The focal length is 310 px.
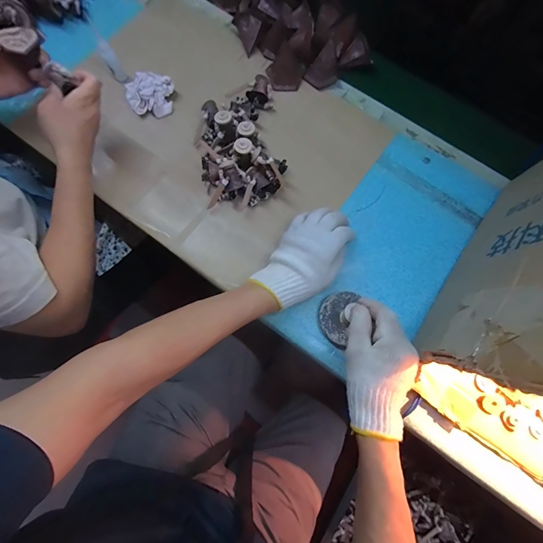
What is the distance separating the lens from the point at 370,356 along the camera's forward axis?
0.36 meters

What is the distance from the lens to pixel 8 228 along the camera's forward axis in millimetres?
440

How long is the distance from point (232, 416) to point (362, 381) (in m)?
0.33

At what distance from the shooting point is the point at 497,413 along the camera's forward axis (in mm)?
418

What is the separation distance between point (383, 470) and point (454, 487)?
499 millimetres

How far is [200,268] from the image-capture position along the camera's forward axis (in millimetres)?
477

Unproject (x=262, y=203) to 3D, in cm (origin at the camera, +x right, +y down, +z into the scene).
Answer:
(-1.5, -11.3, 51.1)

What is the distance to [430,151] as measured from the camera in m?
0.54

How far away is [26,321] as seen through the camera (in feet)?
1.29

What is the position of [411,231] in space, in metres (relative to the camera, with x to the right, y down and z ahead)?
(0.228, -0.066, 0.502)

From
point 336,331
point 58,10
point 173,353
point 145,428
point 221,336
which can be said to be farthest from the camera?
point 58,10

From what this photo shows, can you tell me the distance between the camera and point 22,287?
0.37m

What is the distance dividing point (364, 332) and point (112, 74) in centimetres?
60.4

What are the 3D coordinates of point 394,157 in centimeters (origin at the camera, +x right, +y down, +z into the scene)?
(21.4, -19.8, 53.4)

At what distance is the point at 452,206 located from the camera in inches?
20.20

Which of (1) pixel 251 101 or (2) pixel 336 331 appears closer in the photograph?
(2) pixel 336 331

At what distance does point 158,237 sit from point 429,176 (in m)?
0.47

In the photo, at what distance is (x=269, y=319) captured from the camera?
18.29 inches

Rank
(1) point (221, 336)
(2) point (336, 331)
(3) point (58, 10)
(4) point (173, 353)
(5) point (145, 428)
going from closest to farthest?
(4) point (173, 353), (1) point (221, 336), (2) point (336, 331), (5) point (145, 428), (3) point (58, 10)

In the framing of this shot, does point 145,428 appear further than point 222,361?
No

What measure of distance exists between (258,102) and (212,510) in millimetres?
641

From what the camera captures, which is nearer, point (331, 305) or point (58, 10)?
point (331, 305)

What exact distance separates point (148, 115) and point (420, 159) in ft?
1.57
